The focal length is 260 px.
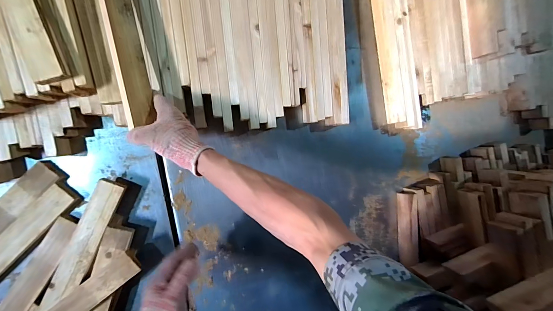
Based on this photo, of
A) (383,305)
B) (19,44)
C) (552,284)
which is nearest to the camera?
(383,305)

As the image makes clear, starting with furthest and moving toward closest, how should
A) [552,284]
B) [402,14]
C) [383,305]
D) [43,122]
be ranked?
[402,14] → [43,122] → [552,284] → [383,305]

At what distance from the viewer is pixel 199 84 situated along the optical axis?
1.715 feet

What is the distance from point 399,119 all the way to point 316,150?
0.665ft

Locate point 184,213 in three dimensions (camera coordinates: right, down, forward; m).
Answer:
(-0.201, 0.126, 0.573)

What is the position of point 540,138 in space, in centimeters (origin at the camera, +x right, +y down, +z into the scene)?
(71.2, -4.6, 69.6)

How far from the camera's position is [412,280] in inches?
10.93

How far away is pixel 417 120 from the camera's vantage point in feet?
1.950

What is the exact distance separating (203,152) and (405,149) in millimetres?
497

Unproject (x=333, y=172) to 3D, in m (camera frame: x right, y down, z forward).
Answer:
(0.138, 0.041, 0.629)

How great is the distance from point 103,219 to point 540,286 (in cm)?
74.0

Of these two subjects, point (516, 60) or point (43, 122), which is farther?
point (516, 60)

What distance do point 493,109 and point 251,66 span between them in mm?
608

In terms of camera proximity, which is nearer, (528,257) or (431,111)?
(528,257)

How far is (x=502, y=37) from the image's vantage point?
0.562 meters

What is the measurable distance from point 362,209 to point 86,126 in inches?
24.96

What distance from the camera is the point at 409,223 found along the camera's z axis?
0.617 meters

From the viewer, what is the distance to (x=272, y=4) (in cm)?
53.4

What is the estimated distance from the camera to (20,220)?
0.506 metres

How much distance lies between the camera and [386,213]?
0.656 meters

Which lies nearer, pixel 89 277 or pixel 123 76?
pixel 123 76

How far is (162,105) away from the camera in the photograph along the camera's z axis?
0.445 meters

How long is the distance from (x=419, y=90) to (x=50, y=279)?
0.867 metres
